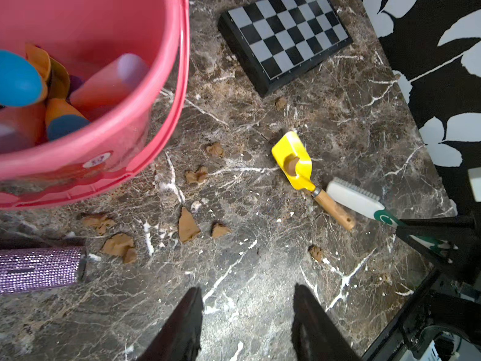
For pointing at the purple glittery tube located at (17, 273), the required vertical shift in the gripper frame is down.
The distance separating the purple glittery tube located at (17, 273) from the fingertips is 22.8 centimeters.
